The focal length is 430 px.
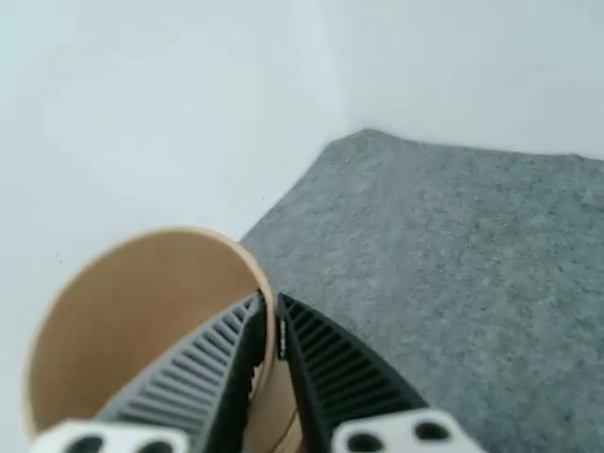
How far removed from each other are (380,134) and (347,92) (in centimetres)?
7.7

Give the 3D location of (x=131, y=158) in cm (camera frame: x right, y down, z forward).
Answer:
(-15.9, -6.4, 40.0)

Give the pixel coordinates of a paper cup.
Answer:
[142, 320]

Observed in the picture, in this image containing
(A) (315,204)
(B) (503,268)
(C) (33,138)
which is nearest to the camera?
(C) (33,138)

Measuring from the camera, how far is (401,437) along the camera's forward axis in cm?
7.1

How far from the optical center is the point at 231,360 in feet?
0.317

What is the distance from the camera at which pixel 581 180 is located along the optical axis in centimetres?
44.4

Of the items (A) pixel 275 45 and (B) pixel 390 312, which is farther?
(A) pixel 275 45

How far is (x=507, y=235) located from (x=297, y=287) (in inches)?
8.50

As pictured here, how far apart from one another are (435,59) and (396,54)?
50 mm

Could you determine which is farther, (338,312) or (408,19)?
(408,19)

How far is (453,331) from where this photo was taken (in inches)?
14.22

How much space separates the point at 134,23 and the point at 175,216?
18.6cm

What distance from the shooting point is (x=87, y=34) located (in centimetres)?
34.7

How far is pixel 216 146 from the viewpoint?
47.6 centimetres

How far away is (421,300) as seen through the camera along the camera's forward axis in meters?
0.393

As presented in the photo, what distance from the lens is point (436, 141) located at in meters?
0.572

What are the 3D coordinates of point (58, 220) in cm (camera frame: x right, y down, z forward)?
(-20.4, -0.5, 36.0)
